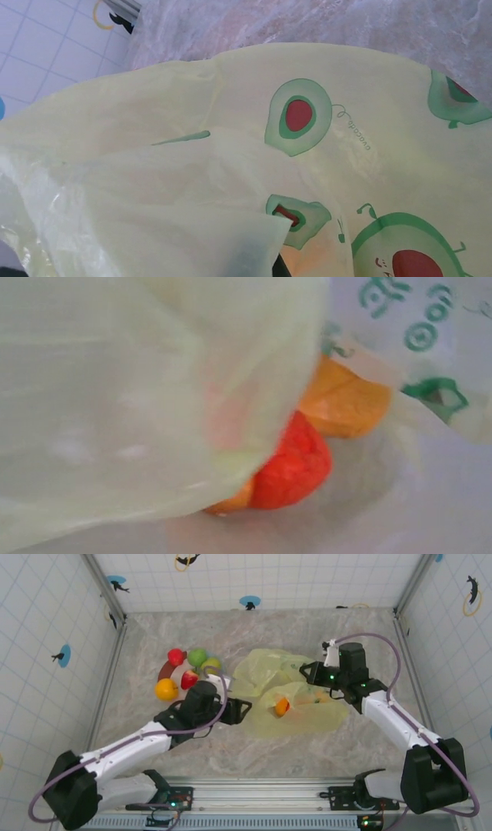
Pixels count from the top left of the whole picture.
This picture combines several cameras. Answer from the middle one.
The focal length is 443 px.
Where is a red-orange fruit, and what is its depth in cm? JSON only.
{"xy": [295, 466], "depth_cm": 24.9}
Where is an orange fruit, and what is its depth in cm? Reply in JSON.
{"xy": [345, 402], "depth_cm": 29.4}
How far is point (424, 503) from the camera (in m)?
0.373
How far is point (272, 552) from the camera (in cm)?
27.9
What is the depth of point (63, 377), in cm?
23.1
